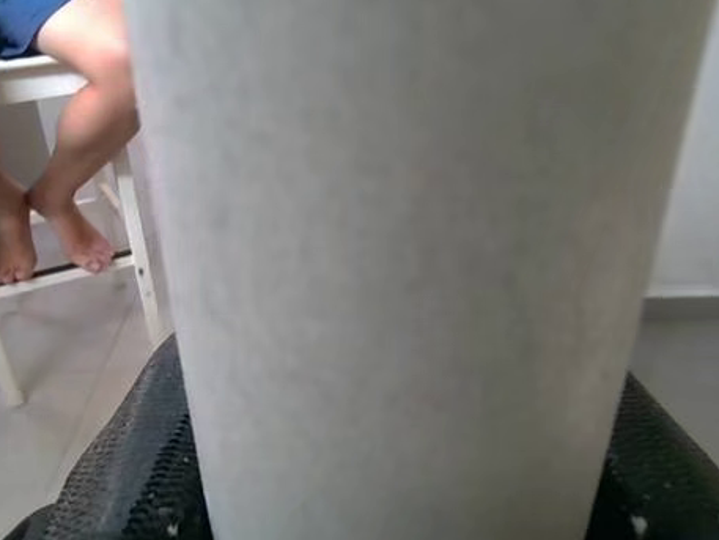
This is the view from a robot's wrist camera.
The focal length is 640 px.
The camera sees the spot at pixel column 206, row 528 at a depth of 6.0 cm.
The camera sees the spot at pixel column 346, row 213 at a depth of 5.2 cm.
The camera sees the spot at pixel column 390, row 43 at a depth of 4.6 cm.
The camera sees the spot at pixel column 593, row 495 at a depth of 6.3 cm.
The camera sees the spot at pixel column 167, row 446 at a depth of 6.1 cm.
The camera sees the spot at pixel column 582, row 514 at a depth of 6.1 cm.
